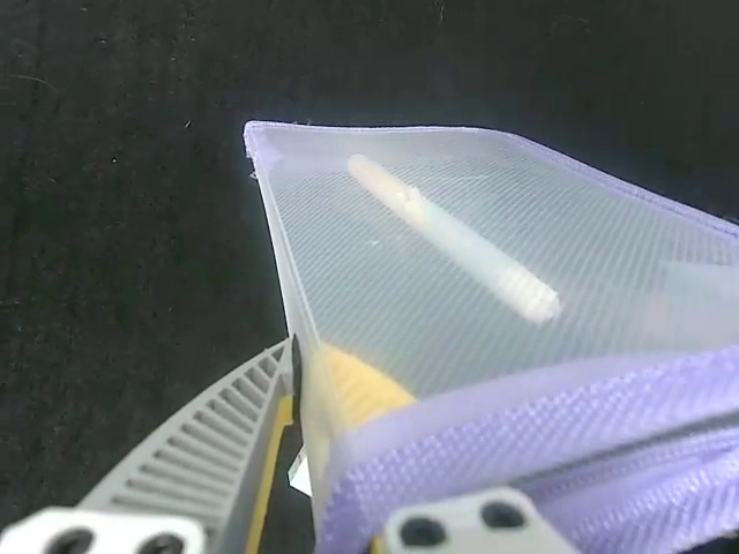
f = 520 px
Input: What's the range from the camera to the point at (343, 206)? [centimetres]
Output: 24.4 centimetres
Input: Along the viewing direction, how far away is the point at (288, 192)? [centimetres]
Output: 24.4 centimetres
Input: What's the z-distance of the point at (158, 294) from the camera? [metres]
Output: 0.257 metres
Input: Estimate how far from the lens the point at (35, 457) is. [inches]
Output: 9.9 inches
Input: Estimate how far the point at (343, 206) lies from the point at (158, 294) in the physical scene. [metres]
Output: 0.101 metres
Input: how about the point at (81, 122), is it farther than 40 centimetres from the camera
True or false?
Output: false
